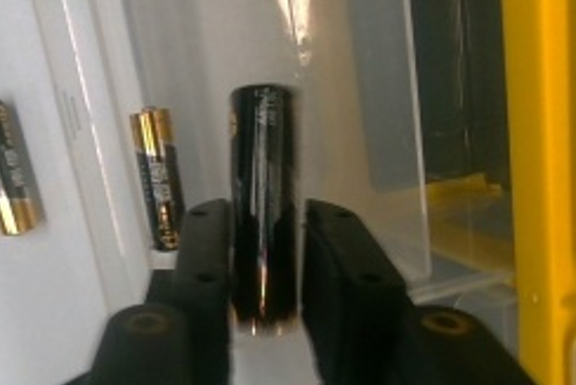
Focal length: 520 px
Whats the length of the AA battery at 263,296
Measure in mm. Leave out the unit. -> 48
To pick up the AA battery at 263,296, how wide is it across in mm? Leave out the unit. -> 12
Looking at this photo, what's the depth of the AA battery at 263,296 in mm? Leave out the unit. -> 99
